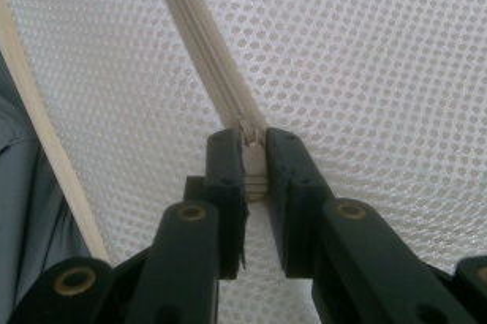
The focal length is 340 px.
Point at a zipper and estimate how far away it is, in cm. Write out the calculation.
Location: (201, 40)
Endpoints: (197, 73), (231, 59)
Size in pixels = sqrt((231 - 197)^2 + (73 - 59)^2) = 37 px
Physical size ≈ 1.4 cm
Depth = focal length * physical size / size in pixels = 340 * 1.4 / 37 = 12.9 cm
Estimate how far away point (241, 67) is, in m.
0.13
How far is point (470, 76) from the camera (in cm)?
13.0
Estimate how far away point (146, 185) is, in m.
0.13
